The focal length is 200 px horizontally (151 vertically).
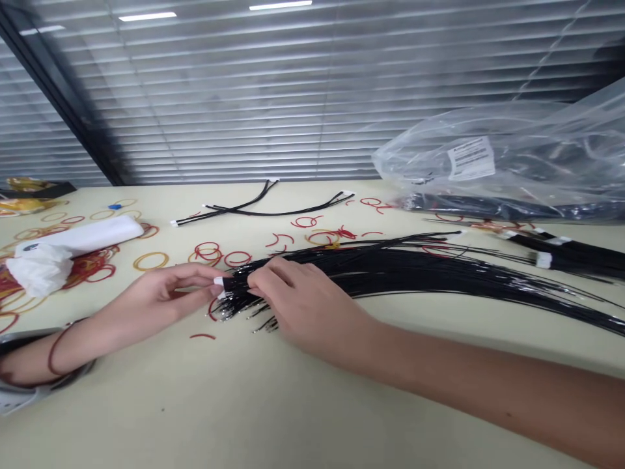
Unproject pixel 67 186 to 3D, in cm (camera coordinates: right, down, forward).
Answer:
(-63.3, -16.6, 39.6)

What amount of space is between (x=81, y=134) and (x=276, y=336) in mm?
644

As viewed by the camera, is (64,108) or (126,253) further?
(64,108)

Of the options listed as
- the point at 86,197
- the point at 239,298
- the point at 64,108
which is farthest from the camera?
the point at 86,197

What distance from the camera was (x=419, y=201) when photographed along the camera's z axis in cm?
39.4

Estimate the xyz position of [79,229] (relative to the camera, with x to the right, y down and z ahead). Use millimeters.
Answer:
(-342, -9, 230)

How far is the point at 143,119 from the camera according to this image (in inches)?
14.63

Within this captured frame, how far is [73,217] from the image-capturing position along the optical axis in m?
0.308

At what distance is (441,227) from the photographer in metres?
0.366

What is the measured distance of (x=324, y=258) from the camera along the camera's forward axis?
0.270 meters

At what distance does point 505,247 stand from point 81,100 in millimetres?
795

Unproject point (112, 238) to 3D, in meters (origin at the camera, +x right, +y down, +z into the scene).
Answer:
(-0.294, 0.008, 0.242)

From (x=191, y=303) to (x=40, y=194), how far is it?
615 millimetres

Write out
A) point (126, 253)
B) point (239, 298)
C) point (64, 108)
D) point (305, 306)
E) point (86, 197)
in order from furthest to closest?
1. point (86, 197)
2. point (64, 108)
3. point (126, 253)
4. point (239, 298)
5. point (305, 306)

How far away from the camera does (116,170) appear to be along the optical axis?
1.371 feet

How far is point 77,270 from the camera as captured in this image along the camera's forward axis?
0.199 metres

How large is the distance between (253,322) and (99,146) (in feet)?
1.981

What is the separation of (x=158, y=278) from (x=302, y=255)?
170 millimetres

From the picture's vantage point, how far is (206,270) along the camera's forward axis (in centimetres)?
18.2

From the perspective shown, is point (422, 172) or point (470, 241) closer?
point (470, 241)

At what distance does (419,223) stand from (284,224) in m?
0.213

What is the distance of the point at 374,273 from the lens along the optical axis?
0.260 meters

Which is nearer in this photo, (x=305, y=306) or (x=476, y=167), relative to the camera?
(x=305, y=306)
